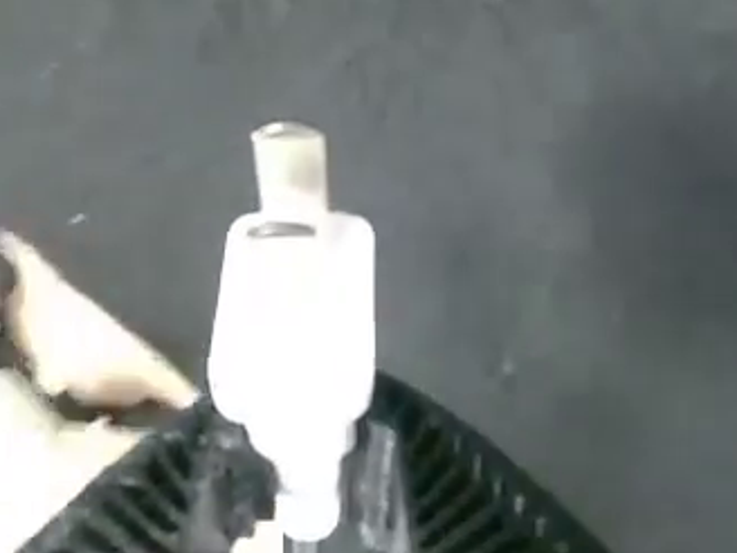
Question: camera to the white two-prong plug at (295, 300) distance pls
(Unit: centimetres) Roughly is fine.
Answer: 11 cm

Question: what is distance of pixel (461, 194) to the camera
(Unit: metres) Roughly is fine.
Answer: 0.14 m

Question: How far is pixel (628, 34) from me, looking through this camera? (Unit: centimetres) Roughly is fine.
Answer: 12 cm

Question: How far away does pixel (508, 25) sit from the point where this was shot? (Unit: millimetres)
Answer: 122 mm

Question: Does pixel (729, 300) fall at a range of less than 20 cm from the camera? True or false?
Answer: true

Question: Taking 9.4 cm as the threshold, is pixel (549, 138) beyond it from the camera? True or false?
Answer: true

